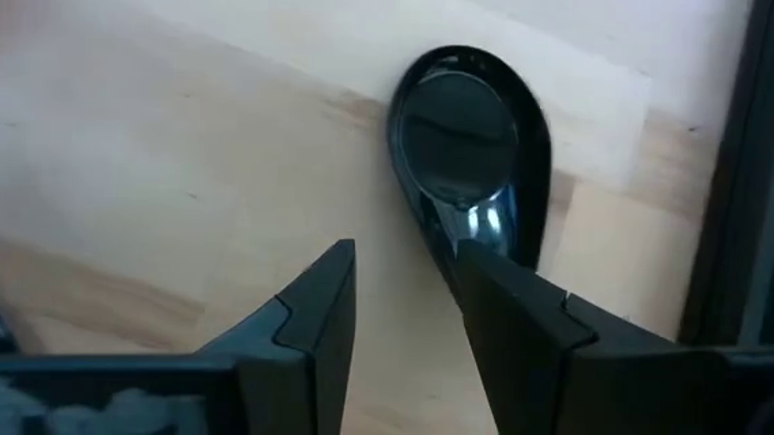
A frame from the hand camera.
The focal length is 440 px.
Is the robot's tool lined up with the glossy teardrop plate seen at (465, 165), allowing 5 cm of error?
Yep
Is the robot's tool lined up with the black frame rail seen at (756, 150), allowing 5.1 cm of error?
Nope
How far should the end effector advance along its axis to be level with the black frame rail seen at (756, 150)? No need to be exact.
Around 0.04 m
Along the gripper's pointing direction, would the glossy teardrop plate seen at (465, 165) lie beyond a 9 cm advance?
Nope
